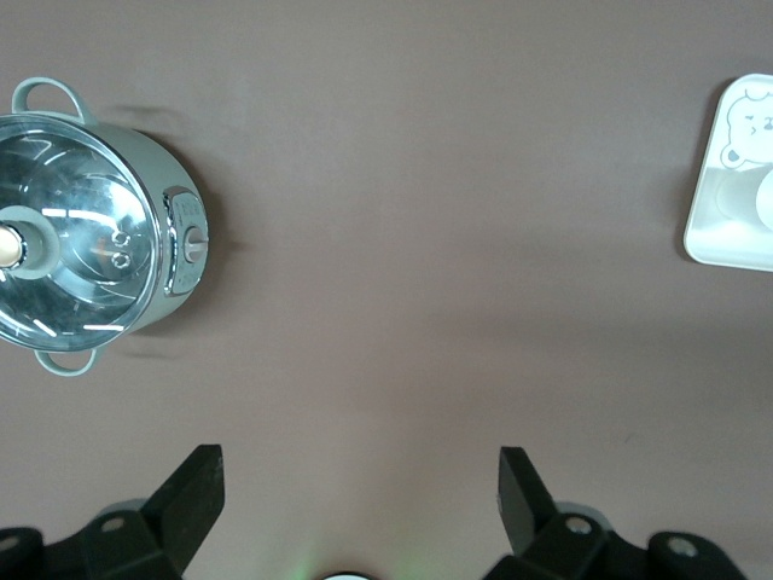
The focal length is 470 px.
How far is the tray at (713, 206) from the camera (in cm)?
55.6
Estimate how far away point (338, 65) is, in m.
0.552
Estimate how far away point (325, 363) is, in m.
0.637
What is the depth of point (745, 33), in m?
0.532
